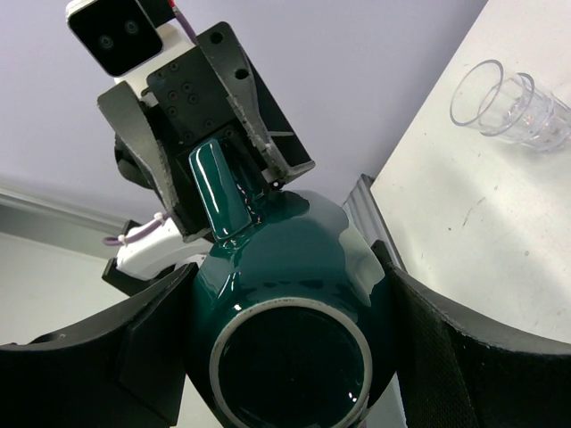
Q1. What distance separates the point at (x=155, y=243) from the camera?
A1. about 43.0 centimetres

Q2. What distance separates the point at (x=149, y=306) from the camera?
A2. about 9.4 centimetres

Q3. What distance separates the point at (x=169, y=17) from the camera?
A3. about 21.9 centimetres

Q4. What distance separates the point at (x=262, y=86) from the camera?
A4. about 20.9 centimetres

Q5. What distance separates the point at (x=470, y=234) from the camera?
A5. about 42.4 centimetres

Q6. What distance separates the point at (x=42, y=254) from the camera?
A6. about 272.6 centimetres

